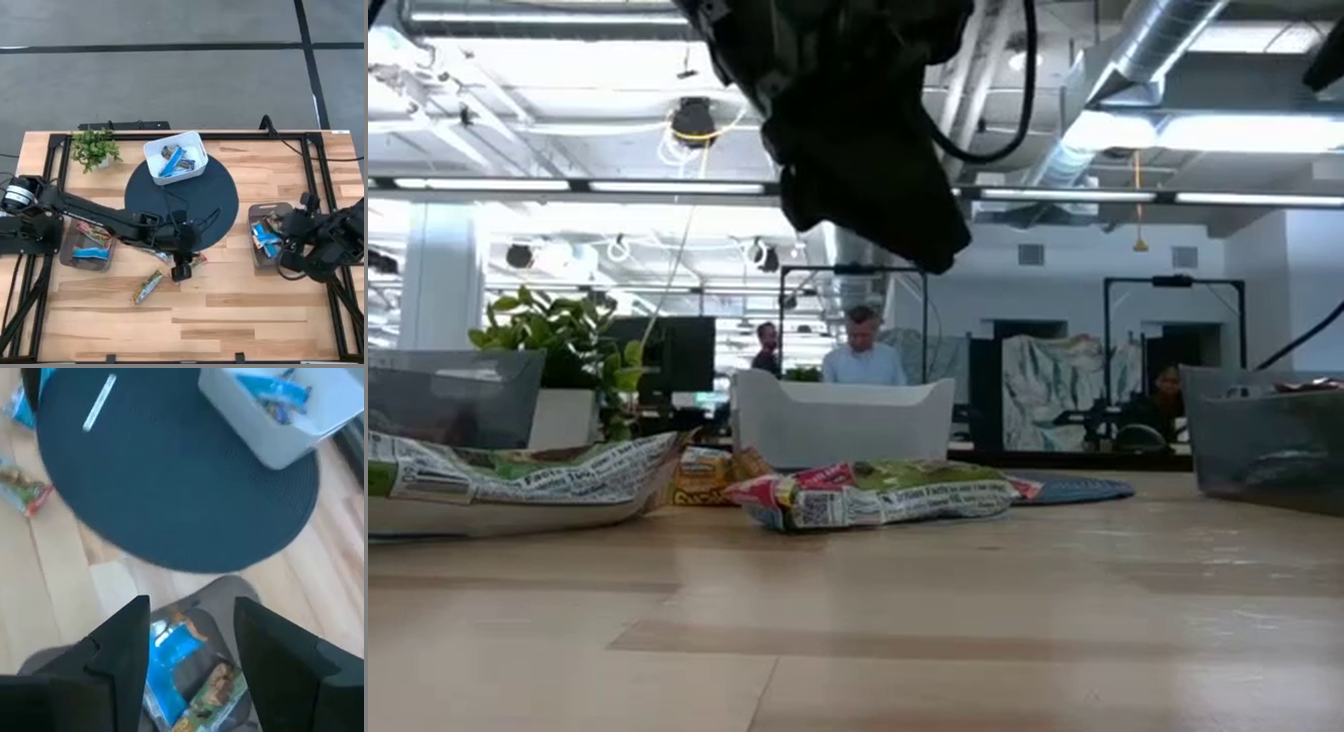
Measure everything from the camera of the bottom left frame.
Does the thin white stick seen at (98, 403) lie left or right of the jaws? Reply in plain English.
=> It's left for the thin white stick seen at (98, 403).
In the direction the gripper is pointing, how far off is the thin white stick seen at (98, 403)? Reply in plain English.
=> Approx. 35.9 cm.
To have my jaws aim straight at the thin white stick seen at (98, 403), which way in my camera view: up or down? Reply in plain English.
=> In the picture, up.
